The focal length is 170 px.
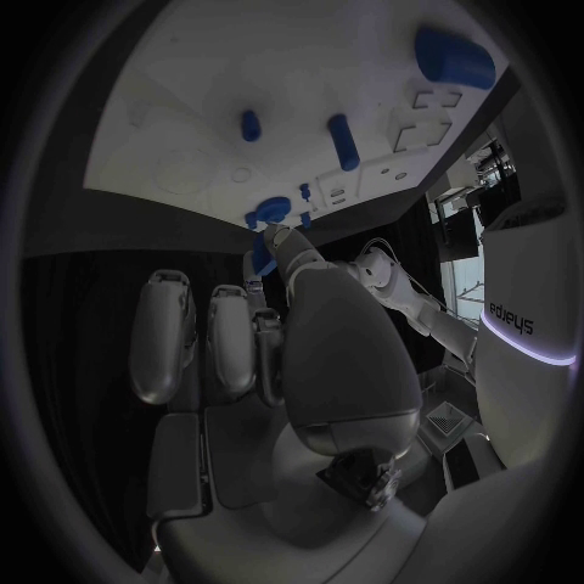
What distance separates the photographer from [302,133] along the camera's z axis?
0.372 feet

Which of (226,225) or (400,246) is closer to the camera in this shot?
(226,225)

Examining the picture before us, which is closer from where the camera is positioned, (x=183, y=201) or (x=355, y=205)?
(x=183, y=201)

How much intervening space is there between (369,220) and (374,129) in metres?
0.448

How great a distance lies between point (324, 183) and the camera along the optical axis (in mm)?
215

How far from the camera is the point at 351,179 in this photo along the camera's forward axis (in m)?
0.225

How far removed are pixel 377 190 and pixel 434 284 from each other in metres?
1.397

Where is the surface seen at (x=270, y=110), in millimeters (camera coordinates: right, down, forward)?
(-12, -100, 86)

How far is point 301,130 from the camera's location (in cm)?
11.0

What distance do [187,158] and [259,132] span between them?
7.8 centimetres

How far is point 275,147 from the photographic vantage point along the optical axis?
12.4 cm

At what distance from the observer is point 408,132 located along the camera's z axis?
106 mm

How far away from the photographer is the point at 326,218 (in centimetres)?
40.6

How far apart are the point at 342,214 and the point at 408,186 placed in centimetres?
17.9

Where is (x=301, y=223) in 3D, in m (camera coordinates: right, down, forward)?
(0.031, -0.133, 0.387)

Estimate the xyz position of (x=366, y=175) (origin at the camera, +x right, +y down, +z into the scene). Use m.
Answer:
(0.121, -0.143, 0.212)

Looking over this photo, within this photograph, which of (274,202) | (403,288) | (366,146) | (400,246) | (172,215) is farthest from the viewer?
(400,246)

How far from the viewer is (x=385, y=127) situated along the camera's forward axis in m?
0.125

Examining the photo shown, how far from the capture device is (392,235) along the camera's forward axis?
1206 mm

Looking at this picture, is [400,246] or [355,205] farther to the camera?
[400,246]

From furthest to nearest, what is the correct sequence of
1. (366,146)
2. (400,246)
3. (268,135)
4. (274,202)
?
1. (400,246)
2. (274,202)
3. (366,146)
4. (268,135)

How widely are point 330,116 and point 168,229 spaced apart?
25.2 centimetres

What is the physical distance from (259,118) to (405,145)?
0.517 feet
